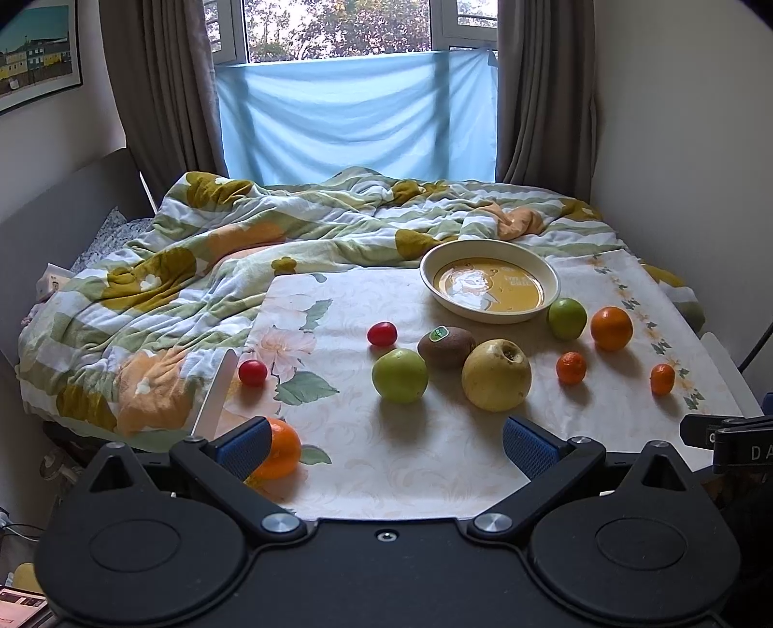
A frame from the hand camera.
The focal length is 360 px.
the green fruit at pixel 398,374 measured width ... 54mm.
lens-to-kiwi distance ... 367mm.
the green fruit at pixel 398,374 vs the bowl nearer camera ... The green fruit.
